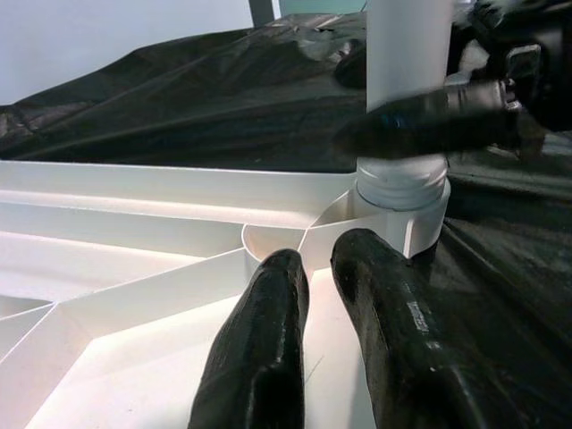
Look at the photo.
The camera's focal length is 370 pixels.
Input: the camera and pixel column 487, row 48 less than 30 centimetres apart? Write 1 for yes and 0 for no.
Output: 1
Input: is the camera less than 7 centimetres away from pixel column 441, row 87
Write 1 for yes and 0 for no.
Output: 0
Input: Work out how far pixel column 405, row 137 is from the camera's viewpoint.
Output: approx. 15.9 centimetres
